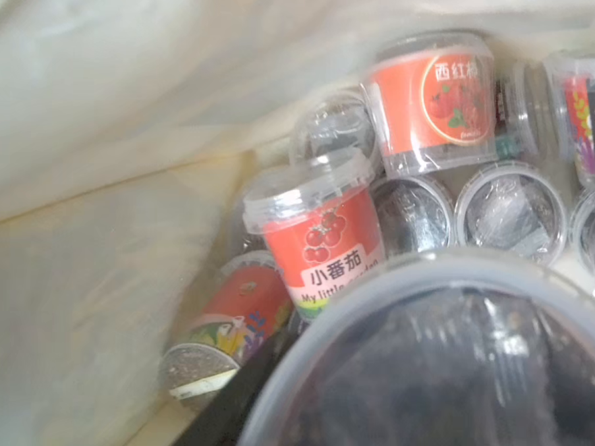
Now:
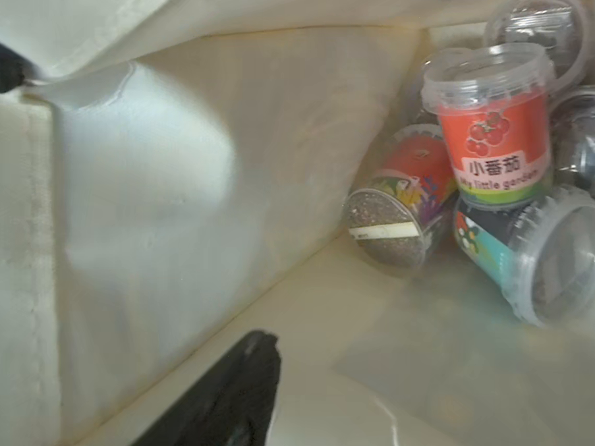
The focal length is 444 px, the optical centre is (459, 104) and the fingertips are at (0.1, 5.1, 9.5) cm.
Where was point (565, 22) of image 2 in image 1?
[362, 119]
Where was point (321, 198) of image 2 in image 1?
[120, 373]
